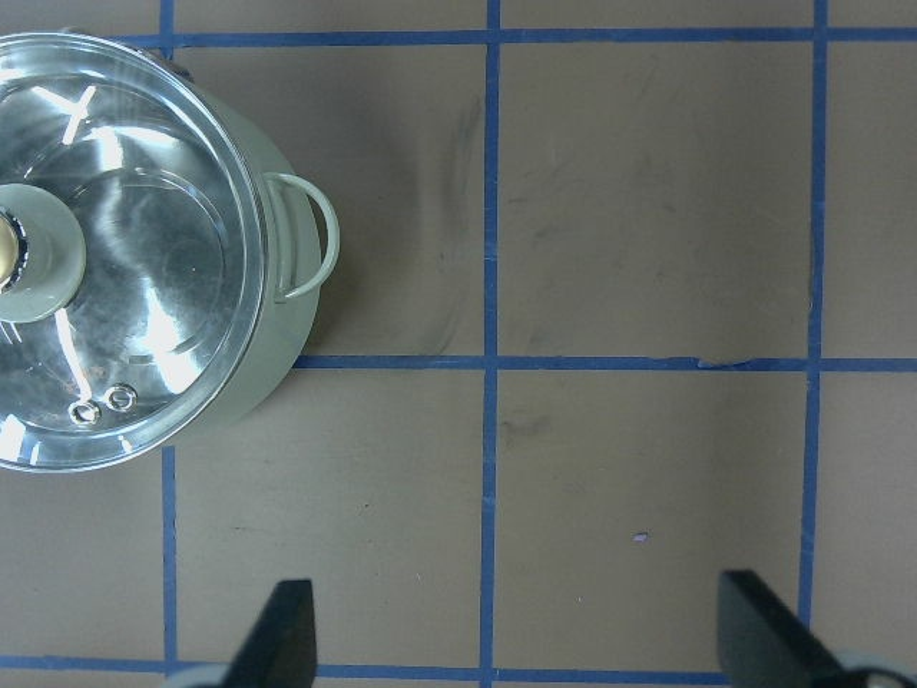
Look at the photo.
Input: What vertical correction in the tool frame aligns the tool tip with the lid at (132,228)? Round it.
Output: 0.11 metres up.
Input: Along the approach direction, how far must the gripper still advance to reach the lid at (132,228)? Round it.
Output: 0.25 metres.
Input: need to line the fingers up with the lid at (132,228), which way, left or right?
Output: Left.
